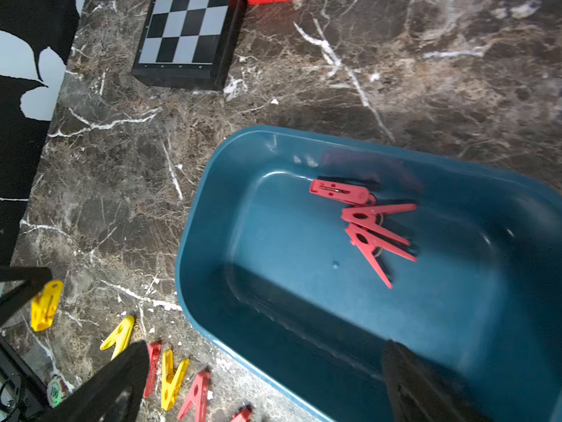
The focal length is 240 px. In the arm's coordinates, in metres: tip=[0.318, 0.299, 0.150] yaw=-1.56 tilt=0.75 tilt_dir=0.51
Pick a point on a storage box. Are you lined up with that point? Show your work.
Storage box: pixel (200, 226)
Going straight down, the gripper lands at: (324, 302)
Gap right in the picture ≈ -0.098 m
Gap up in the picture ≈ 0.062 m
Picture right, in the arm's axes = (cos(yaw), sin(yaw)) = (cos(-1.56), sin(-1.56)) = (0.011, -1.000)
Picture up, in the arm's axes = (-sin(yaw), cos(yaw)) = (1.000, 0.011)
Move = gap right × picture right + gap up × picture up = -0.098 × (0.011, -1.000) + 0.062 × (1.000, 0.011) = (0.061, 0.099) m
Target = tip + move = (0.318, 0.299) + (0.061, 0.099) = (0.379, 0.398) m
Length of the move = √(0.061² + 0.099²) = 0.116 m
Lined up (within 0.02 m)? 0.116 ≥ 0.02, so no
